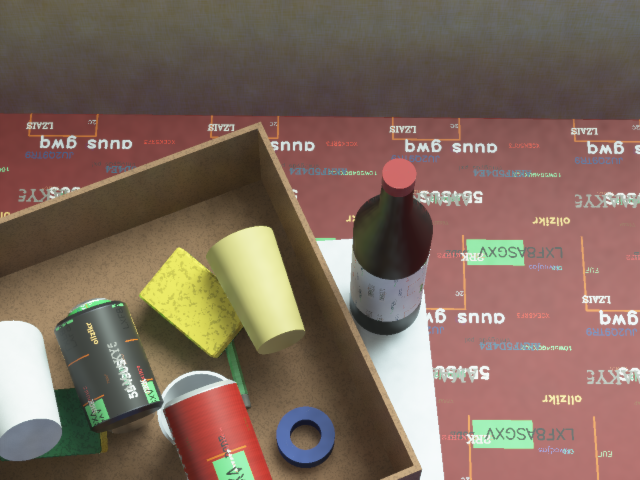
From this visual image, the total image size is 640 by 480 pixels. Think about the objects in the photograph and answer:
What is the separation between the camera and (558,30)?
5.777 ft

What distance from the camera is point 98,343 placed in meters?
1.403

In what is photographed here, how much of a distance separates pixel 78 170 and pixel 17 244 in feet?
0.467

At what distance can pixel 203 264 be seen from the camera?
5.262 feet

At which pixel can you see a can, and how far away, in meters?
(108, 366), 1.399 meters

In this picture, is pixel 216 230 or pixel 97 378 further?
pixel 216 230

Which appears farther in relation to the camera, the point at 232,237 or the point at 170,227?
the point at 170,227

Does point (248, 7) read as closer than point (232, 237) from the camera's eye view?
No

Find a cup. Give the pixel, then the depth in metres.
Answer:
[258,287], 1.472 metres

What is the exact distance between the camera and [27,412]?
1.370 metres

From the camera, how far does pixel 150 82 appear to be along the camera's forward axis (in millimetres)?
1880

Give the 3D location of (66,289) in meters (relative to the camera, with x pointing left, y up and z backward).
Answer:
(0.270, -0.053, -1.592)

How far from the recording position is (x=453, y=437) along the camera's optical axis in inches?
60.19

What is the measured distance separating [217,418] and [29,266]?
343mm

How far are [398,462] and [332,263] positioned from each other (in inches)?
9.71

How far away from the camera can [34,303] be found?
1.585m

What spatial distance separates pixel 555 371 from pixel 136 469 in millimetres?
444

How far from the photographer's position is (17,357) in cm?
140.5

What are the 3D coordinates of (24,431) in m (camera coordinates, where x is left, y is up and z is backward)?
(0.272, -0.176, -1.375)
